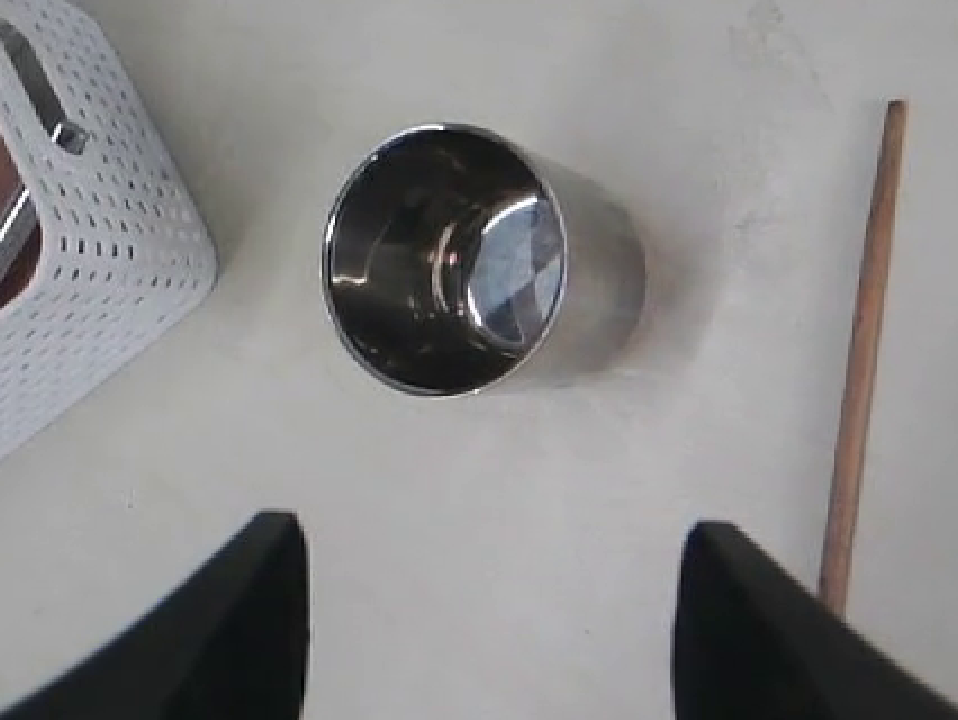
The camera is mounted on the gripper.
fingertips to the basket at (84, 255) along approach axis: 22.2 cm
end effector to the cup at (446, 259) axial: 20.7 cm
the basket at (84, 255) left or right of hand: Left
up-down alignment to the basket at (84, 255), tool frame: Down 2.6 cm
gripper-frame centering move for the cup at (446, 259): Left 0.4 cm, down 2.3 cm
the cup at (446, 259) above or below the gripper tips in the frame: Above
